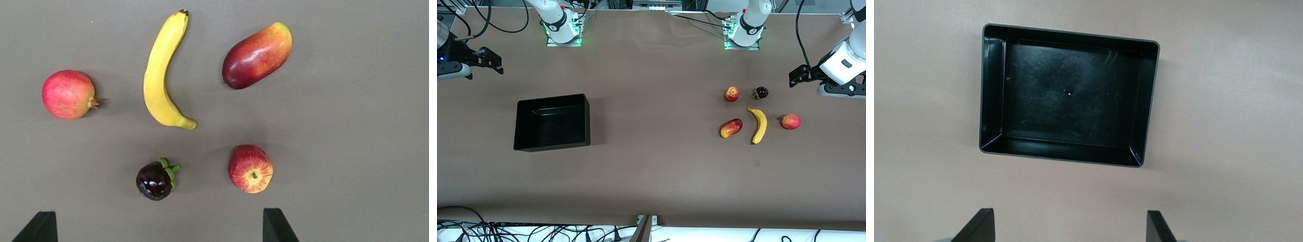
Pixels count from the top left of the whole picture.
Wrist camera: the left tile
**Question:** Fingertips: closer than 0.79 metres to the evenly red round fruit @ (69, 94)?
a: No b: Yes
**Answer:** b

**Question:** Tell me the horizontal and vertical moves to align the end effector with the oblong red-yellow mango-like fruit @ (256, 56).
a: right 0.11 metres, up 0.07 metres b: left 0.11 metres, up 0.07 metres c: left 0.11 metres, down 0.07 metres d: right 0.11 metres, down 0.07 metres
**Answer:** a

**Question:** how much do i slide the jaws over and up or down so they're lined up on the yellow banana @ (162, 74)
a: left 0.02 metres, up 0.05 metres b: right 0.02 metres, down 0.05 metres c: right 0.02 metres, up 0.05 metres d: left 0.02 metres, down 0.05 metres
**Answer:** a

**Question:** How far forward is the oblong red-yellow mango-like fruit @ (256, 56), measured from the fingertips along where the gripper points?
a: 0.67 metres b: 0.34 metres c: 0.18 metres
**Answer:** b

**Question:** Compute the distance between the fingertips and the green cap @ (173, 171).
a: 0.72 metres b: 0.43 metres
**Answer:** b

